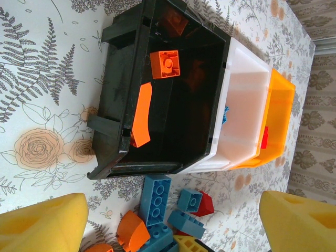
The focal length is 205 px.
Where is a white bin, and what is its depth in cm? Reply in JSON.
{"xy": [246, 89], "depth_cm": 33.4}
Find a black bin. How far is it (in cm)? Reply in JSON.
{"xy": [112, 105], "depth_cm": 19.1}
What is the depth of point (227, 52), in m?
0.236
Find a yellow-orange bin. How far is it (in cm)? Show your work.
Position in the image: (278, 110)
Endpoints: (253, 167), (290, 82)
Size in pixels = √((290 − 253)² + (167 − 82)²) = 93 px
Physical size ≈ 18.1 cm
Depth = focal length × physical size / size in pixels = 205 × 18.1 / 93 = 39.9 cm
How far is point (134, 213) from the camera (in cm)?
28.0
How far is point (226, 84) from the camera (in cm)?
24.4
